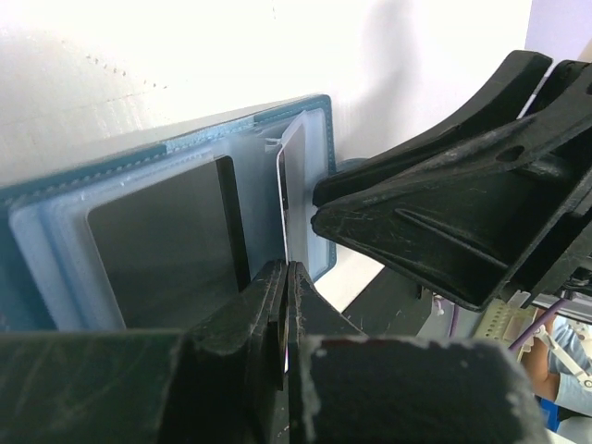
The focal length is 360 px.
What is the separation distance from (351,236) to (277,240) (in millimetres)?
37

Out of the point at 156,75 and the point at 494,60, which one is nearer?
the point at 156,75

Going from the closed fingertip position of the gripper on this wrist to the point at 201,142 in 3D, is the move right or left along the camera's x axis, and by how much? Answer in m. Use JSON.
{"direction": "left", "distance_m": 0.032}

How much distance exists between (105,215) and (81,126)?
0.088 feet

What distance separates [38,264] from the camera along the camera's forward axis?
100 mm

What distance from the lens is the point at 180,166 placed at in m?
0.127

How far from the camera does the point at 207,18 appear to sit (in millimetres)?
126

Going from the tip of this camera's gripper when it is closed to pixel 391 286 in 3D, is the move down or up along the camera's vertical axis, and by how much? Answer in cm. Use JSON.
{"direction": "down", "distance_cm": 3.7}

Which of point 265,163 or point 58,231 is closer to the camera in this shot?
point 58,231

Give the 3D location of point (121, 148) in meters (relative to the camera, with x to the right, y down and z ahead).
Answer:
(-0.056, -0.024, 0.114)

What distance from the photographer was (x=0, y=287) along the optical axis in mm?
95

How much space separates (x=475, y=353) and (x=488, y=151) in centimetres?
12.5

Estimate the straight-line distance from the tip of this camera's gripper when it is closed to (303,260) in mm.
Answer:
48

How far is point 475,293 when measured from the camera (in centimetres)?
15.6

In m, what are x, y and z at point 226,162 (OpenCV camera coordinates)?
(-0.029, -0.025, 0.143)

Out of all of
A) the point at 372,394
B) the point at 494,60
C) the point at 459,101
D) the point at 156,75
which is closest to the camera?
the point at 372,394

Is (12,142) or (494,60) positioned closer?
(12,142)

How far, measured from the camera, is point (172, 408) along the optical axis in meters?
0.031

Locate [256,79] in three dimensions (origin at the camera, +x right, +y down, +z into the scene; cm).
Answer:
(-1.8, -6.1, 14.9)

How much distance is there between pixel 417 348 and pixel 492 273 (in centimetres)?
13.6

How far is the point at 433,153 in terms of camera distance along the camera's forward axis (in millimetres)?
170

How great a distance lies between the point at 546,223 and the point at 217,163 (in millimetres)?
126

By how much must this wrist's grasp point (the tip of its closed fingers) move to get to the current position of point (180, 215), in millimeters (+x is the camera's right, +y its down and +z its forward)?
(-39, -20, -18)

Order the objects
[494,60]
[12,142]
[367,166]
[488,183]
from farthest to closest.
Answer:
[494,60], [367,166], [488,183], [12,142]

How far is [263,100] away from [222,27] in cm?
3.2

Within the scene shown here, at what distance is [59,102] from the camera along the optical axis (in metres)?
0.098

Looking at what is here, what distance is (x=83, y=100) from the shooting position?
10.2cm
